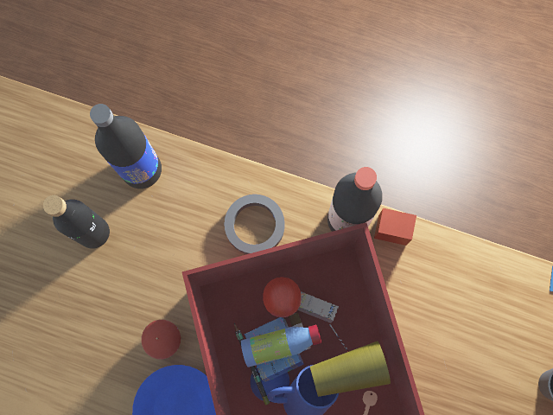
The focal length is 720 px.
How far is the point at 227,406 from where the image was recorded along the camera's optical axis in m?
1.206

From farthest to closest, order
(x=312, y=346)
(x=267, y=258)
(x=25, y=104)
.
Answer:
(x=25, y=104) → (x=312, y=346) → (x=267, y=258)

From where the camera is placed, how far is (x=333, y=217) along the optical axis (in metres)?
1.194

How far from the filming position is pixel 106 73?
81.35 inches

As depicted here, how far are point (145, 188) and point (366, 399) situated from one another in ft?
1.790

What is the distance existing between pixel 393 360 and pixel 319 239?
0.805ft

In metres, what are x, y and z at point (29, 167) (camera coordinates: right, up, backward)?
(-0.459, 0.075, -1.333)

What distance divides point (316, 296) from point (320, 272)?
42 millimetres

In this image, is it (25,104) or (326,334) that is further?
(25,104)

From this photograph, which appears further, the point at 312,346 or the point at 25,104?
the point at 25,104

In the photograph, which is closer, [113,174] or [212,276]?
[212,276]

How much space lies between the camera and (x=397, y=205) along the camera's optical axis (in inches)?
77.63

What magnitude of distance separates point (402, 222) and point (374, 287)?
133mm

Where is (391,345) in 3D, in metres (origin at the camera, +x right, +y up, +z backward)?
(0.187, -0.223, -1.159)

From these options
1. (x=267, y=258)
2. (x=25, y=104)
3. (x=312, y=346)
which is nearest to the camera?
(x=267, y=258)

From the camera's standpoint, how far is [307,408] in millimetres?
1112

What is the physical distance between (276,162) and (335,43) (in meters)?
0.394

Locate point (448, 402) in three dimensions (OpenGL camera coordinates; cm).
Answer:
(29.7, -33.5, -123.3)

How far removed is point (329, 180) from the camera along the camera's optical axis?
199.0 centimetres

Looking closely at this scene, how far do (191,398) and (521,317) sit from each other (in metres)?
0.594

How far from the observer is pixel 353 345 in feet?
4.109

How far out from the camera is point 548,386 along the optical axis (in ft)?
3.811

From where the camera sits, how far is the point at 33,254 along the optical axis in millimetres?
1298
